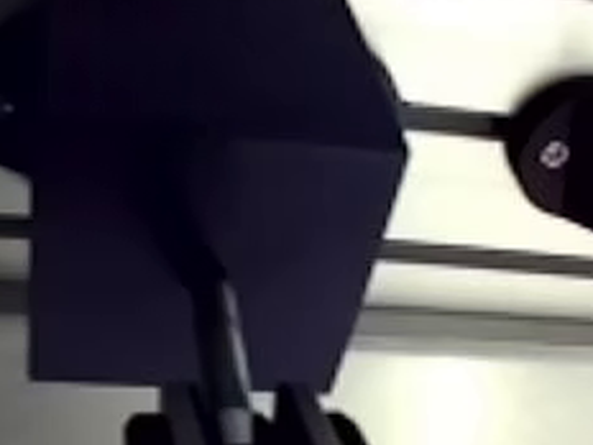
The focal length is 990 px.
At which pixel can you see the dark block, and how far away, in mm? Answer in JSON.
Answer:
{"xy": [187, 118], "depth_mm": 190}

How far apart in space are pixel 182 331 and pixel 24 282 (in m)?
0.10

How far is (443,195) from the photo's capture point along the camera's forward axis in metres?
0.30

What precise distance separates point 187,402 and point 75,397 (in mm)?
173

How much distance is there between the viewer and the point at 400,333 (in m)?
0.32

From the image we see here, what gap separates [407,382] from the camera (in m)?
0.34

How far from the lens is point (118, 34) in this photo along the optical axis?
0.21m

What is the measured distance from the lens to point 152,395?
0.33 metres

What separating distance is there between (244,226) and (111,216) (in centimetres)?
2.7

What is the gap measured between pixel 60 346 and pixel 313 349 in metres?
0.06

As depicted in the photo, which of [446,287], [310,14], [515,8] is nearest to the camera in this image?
[310,14]

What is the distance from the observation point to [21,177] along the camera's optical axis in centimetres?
27.2

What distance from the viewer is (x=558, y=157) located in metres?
0.28

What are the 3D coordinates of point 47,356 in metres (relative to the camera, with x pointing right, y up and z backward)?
(-0.057, -0.031, -0.219)

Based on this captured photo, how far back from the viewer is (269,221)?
0.20 m

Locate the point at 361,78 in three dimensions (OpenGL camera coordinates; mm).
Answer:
(15, 31, -213)

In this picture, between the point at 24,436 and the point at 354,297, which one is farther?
the point at 24,436

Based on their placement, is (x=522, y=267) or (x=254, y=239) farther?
(x=522, y=267)
